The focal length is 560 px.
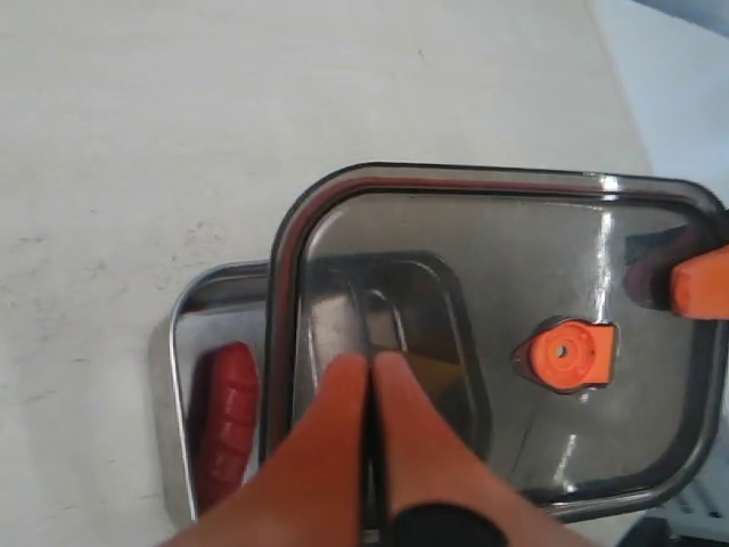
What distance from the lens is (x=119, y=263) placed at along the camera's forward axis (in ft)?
1.033

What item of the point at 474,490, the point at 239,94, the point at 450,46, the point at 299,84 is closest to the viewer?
the point at 474,490

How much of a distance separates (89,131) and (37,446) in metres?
0.171

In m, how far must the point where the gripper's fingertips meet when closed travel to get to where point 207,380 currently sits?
0.230

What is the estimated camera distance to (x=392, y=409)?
0.300 ft

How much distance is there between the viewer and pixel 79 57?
0.336 m

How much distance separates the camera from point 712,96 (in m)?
1.215

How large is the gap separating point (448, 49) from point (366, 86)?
0.152m

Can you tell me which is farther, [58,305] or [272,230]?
[272,230]

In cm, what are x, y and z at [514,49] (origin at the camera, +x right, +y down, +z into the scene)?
(18.6, -24.5, 69.7)

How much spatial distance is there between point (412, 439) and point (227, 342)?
27.4 centimetres

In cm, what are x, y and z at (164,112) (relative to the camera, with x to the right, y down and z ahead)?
(-12.7, -8.7, 36.1)

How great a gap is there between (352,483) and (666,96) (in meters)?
1.133

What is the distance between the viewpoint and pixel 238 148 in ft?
1.278

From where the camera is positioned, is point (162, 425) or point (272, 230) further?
point (272, 230)

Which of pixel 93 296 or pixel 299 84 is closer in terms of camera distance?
pixel 93 296

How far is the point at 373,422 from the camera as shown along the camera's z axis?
102 mm

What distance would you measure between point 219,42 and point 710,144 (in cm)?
104.9

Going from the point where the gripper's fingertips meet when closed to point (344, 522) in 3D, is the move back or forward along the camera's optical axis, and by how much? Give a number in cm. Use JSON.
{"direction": "back", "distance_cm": 5.8}

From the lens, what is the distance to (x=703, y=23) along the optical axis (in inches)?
53.14

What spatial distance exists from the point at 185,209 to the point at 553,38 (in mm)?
625

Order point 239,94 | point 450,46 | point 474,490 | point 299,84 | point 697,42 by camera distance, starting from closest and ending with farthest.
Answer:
point 474,490
point 239,94
point 299,84
point 450,46
point 697,42

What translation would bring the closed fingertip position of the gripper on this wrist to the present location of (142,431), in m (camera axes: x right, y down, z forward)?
(-0.118, 0.065, 0.178)

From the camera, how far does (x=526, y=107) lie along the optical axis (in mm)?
674

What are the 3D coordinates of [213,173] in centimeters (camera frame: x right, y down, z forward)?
(-9.9, -4.9, 37.1)

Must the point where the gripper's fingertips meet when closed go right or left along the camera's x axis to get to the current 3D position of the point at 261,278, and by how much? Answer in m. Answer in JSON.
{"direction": "left", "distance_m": 0.061}

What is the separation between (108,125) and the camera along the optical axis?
0.335 meters
